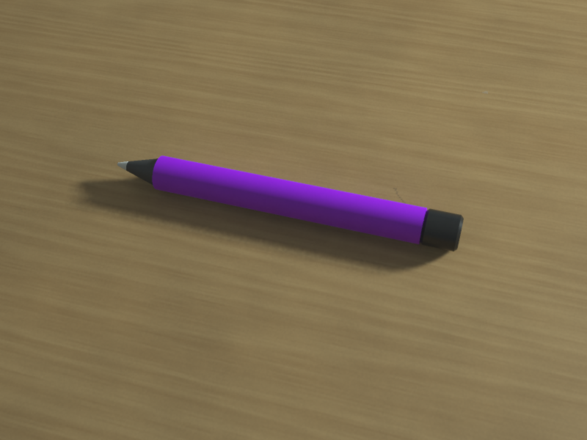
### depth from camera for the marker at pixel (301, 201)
Approximately 252 millimetres.

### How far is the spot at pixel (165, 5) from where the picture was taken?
Approximately 336 millimetres.

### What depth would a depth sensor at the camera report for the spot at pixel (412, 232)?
Approximately 244 millimetres.

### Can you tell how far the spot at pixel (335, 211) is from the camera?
Approximately 250 millimetres.

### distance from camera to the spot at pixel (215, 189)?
Approximately 259 millimetres.

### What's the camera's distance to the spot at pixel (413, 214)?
Approximately 245 millimetres.

